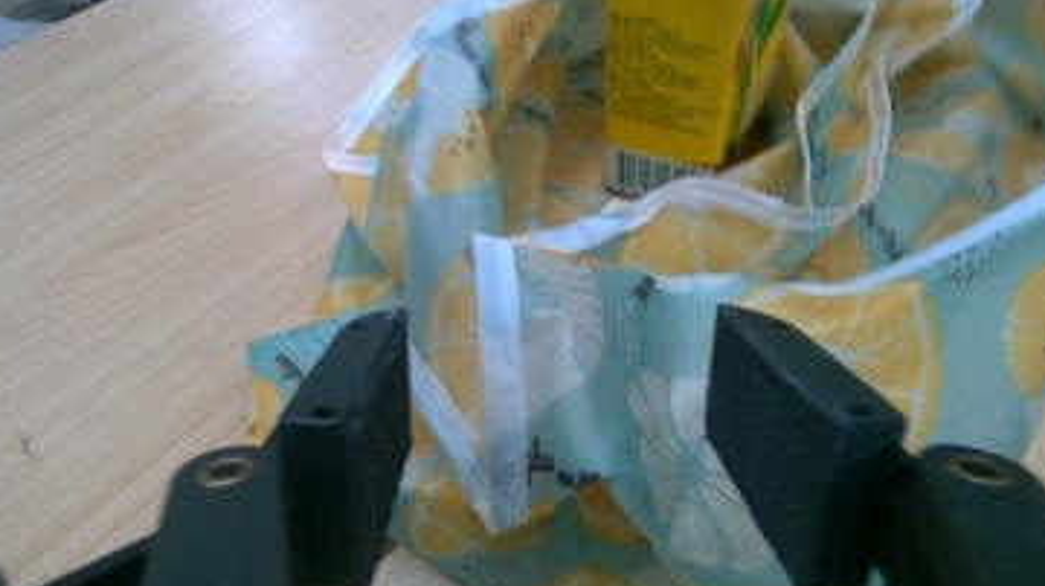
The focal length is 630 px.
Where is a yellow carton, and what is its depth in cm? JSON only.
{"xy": [686, 59], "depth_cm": 18.0}
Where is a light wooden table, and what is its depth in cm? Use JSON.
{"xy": [100, 233], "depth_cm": 26.7}
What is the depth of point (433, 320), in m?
0.14
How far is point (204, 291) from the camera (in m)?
0.24
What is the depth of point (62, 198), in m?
0.29
